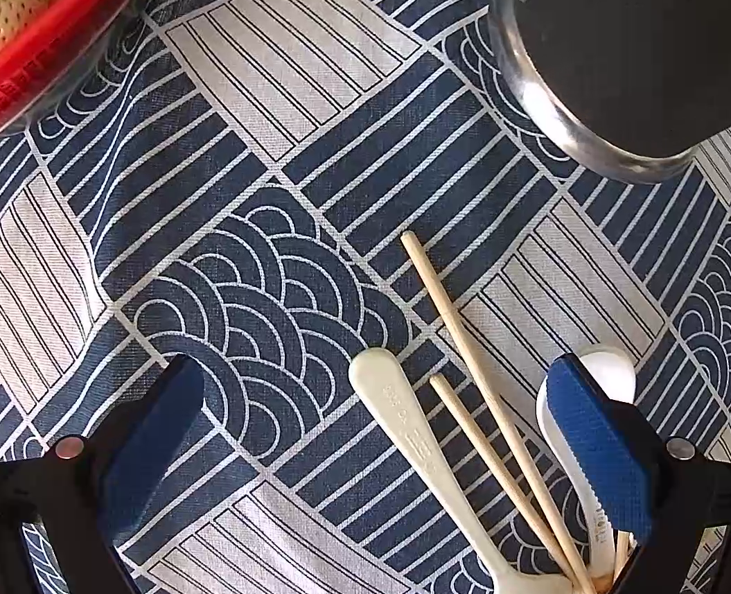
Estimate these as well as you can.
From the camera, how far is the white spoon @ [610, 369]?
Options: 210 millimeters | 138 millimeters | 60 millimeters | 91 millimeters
138 millimeters
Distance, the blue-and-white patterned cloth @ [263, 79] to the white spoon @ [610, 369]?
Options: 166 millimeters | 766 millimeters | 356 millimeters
166 millimeters
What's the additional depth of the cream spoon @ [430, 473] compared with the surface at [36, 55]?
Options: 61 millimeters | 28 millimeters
61 millimeters
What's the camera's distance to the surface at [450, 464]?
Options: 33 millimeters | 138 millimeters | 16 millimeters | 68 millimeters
138 millimeters
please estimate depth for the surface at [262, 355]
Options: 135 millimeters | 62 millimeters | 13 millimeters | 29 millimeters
135 millimeters
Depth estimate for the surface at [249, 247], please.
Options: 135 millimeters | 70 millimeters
135 millimeters
